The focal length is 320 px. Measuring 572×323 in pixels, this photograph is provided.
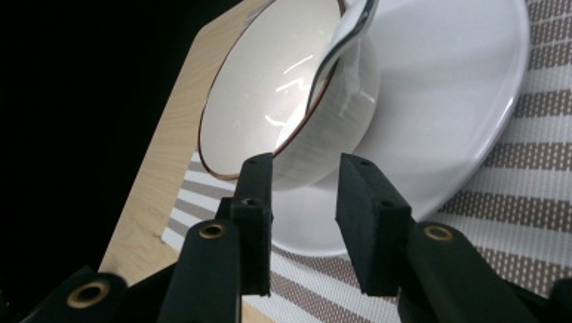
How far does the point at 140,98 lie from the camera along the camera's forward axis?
3.488 feet

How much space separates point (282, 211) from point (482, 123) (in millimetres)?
121

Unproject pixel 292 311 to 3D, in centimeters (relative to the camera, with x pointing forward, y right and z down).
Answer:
(18.8, 0.4, 8.7)

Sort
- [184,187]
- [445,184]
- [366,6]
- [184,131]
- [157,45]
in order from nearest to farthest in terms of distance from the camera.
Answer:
[366,6]
[445,184]
[184,187]
[184,131]
[157,45]

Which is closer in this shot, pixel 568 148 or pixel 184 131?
pixel 568 148

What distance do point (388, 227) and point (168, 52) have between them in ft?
3.910

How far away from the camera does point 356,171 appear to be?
0.089 m

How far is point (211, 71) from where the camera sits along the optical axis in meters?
0.439

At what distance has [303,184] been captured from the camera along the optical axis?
6.40 inches

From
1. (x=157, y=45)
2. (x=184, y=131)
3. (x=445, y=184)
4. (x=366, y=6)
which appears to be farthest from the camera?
(x=157, y=45)

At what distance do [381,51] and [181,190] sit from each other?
26.2cm

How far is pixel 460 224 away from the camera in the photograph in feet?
0.460

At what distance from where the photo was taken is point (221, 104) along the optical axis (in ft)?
0.696

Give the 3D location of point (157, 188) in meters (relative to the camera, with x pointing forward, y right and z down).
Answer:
(0.425, -0.172, 0.037)

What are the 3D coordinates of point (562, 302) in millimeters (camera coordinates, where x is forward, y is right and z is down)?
(56, 46, 23)

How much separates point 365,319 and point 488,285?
0.114 m

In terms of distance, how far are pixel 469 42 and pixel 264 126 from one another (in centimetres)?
12.4

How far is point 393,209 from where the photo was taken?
71 mm

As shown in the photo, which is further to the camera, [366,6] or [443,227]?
[366,6]

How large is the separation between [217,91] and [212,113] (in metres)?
0.016

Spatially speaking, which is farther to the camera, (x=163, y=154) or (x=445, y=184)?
(x=163, y=154)

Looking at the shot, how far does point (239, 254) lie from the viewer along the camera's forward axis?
0.063 meters

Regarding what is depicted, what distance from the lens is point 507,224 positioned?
12.8 centimetres
